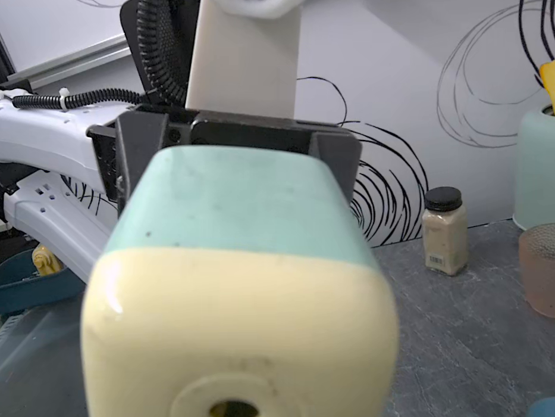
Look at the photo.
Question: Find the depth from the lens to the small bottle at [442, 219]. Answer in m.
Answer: 0.513 m

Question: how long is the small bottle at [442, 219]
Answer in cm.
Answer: 11.1 cm

